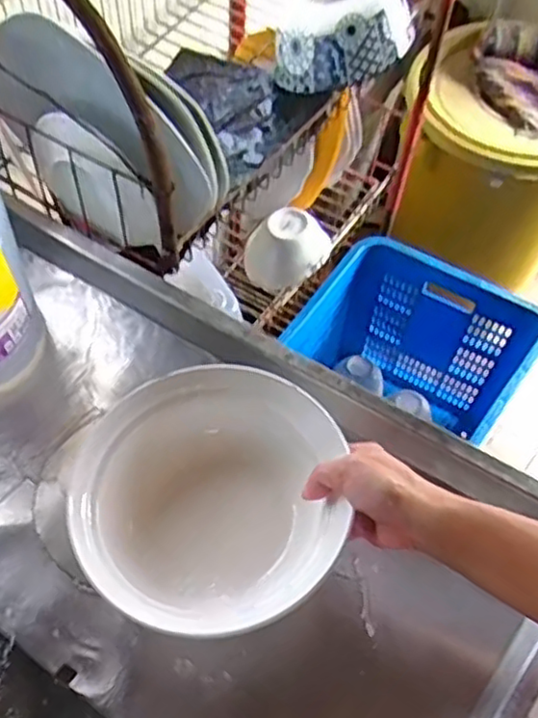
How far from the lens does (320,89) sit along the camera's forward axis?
3.037 ft

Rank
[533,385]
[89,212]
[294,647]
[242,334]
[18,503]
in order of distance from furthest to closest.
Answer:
[533,385]
[89,212]
[242,334]
[18,503]
[294,647]

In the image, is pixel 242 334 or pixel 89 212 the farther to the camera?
pixel 89 212

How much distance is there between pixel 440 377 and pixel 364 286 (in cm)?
23.4

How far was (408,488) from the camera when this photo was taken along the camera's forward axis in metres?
0.477

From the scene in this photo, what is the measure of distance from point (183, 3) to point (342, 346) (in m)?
0.615

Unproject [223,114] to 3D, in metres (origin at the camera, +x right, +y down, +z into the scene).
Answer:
(-0.065, -0.291, 0.937)

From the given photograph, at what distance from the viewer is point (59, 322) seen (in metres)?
0.724

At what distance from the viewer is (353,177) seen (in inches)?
51.02

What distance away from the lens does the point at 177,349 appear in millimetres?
706

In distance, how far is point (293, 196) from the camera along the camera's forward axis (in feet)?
3.998

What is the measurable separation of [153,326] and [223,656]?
1.169 ft

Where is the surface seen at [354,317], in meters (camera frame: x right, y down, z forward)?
(0.158, -0.062, 1.369)

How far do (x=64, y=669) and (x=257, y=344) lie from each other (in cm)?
35.8

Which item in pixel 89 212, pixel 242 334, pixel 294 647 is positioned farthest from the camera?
pixel 89 212

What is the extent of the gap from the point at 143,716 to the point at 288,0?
41.30 inches

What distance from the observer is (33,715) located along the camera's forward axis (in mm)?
461

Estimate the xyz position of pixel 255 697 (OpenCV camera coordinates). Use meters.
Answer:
(-0.009, 0.274, 0.490)

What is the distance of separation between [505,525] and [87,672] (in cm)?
34.2

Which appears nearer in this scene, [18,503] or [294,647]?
[294,647]

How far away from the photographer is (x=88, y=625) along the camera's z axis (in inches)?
20.34

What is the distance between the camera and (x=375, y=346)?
1.390 meters
